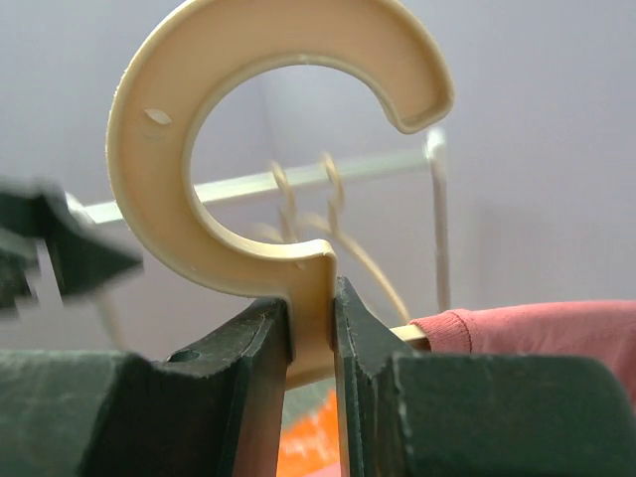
distance from camera to the hook at x=200, y=118	8 cm.
the surface at x=334, y=179 range from camera	55 cm.
point-to-point distance the surface at x=239, y=144–the hook at x=200, y=118	98 cm.
the surface at x=93, y=135 range from camera	82 cm.
distance from the surface at x=334, y=179 to the surface at x=93, y=135	59 cm.
estimated depth of the surface at x=239, y=144	101 cm.
